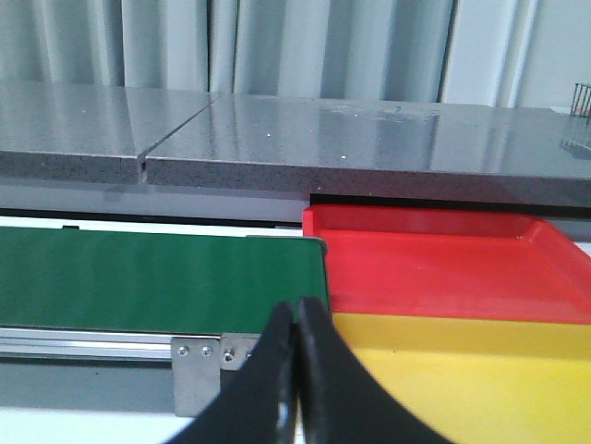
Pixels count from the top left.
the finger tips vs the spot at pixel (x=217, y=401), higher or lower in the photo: higher
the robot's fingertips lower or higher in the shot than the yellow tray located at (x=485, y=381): higher
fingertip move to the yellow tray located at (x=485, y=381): right 15 cm, down 19 cm, forward 20 cm
